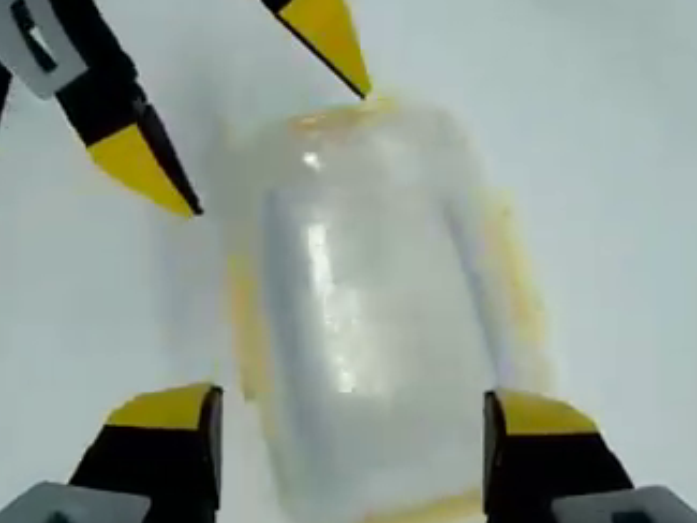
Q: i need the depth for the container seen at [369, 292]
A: 0.243m
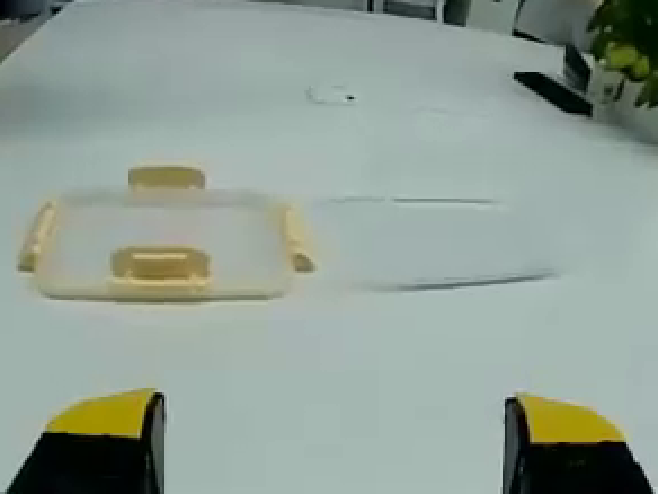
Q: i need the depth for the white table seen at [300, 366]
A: 0.266m
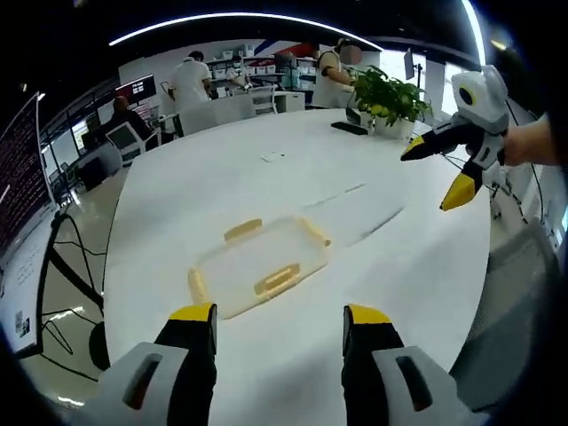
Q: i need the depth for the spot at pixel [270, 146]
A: 0.570m
